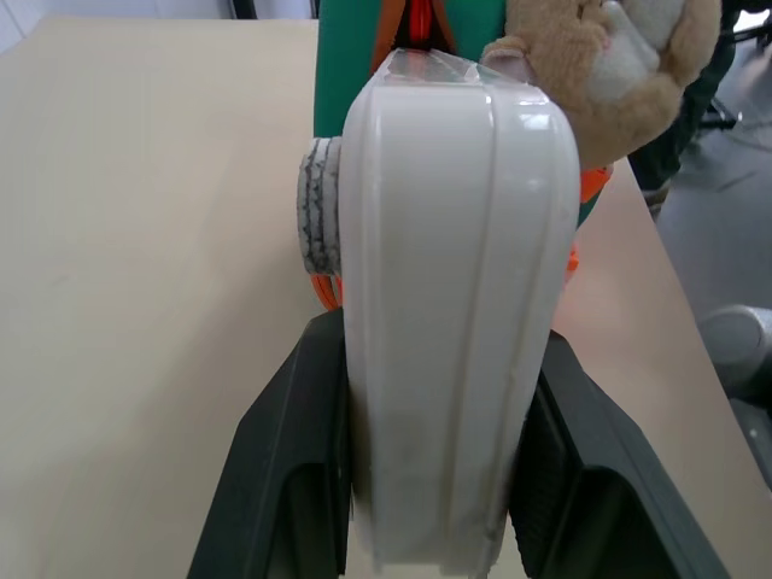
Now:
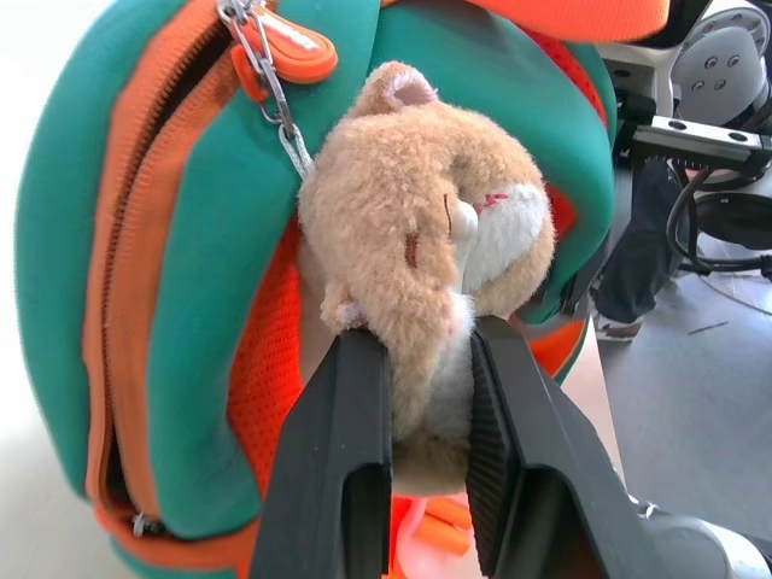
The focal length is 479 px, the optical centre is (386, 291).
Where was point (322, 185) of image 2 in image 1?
out of view
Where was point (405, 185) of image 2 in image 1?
out of view
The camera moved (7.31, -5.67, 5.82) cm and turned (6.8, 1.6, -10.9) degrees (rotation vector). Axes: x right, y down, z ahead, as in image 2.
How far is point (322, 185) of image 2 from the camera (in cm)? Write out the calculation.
Match in image 1: out of view, so can't triangulate
Depth: about 8.4 cm
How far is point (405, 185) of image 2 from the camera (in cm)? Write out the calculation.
Match in image 1: out of view, so can't triangulate
Depth: about 7.8 cm
